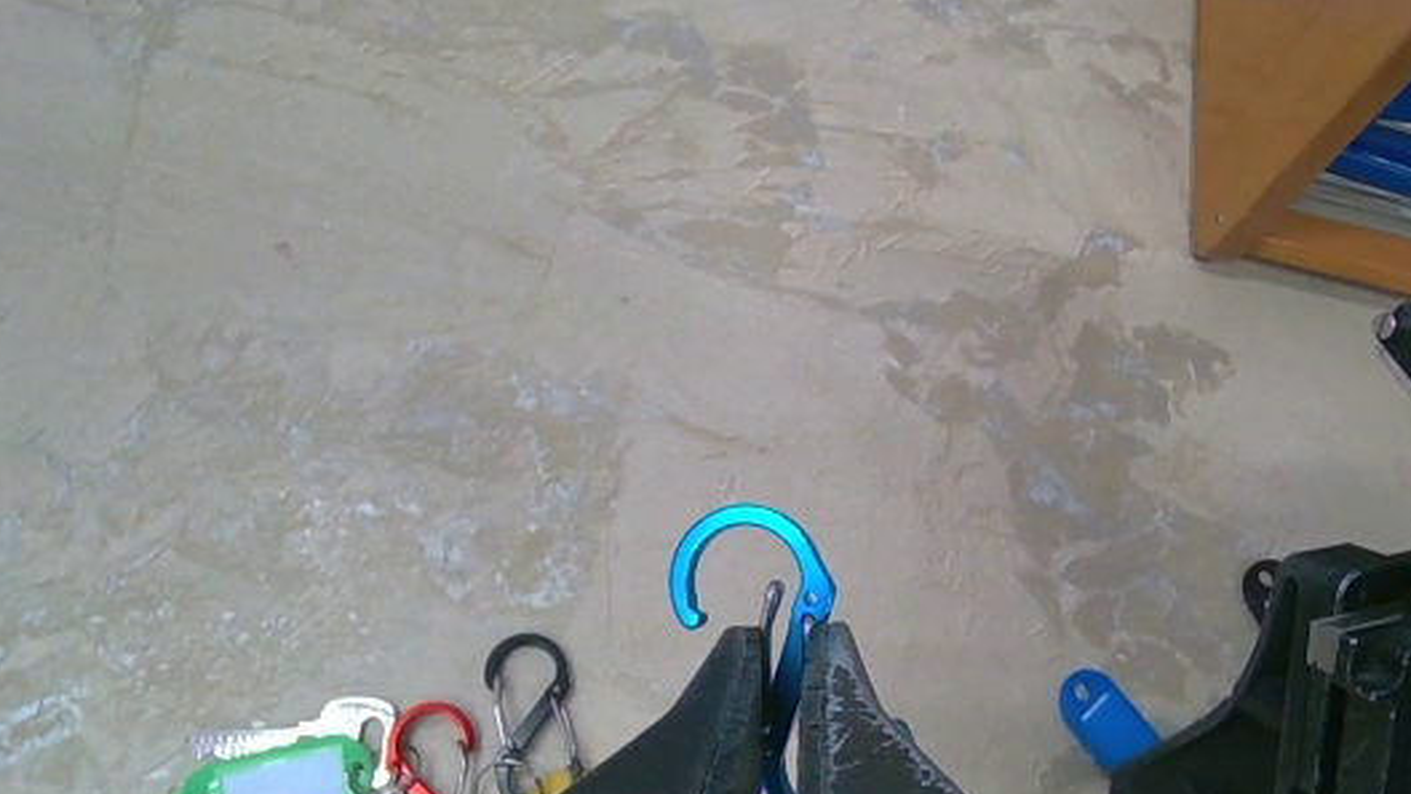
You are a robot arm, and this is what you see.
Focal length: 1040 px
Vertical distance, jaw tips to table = 161 millimeters
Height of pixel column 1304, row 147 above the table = 75 millimeters
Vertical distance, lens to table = 308 millimeters
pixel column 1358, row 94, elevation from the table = 101 millimeters
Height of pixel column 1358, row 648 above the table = 128 millimeters
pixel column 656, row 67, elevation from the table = 0 millimeters
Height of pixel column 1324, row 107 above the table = 87 millimeters
